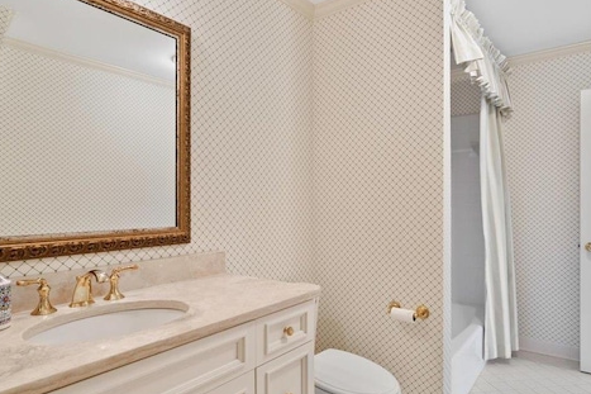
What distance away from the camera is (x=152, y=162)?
4.91 feet

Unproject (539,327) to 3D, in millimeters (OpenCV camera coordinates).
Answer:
(1987, 1059, 2865)

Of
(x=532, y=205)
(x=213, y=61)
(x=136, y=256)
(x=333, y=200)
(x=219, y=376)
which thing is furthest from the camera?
(x=532, y=205)

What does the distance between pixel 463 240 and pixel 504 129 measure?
1.00 m

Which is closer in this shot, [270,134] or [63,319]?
[63,319]

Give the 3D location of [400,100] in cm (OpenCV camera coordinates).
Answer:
(57, -52, 195)

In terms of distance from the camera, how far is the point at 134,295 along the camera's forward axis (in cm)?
129

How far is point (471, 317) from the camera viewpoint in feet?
9.49

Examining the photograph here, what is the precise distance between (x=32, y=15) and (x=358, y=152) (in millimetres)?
1534

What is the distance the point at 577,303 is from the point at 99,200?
3299 millimetres

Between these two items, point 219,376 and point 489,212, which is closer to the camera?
point 219,376

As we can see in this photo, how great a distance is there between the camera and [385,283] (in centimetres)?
199

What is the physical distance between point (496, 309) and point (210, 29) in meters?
2.64

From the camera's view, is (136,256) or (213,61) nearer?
(136,256)

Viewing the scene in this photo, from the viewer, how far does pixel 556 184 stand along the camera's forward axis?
281cm

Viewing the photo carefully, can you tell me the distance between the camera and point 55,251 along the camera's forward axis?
120cm

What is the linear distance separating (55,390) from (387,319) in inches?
63.8

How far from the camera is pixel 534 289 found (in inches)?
114

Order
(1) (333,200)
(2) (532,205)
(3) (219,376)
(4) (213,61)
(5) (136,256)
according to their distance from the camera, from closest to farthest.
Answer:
(3) (219,376)
(5) (136,256)
(4) (213,61)
(1) (333,200)
(2) (532,205)

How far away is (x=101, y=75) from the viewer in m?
1.38

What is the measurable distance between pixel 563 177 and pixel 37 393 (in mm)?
3354

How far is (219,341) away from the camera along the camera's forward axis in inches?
39.4

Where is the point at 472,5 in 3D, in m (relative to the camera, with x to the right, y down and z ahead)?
(1.09, -1.18, 2.23)
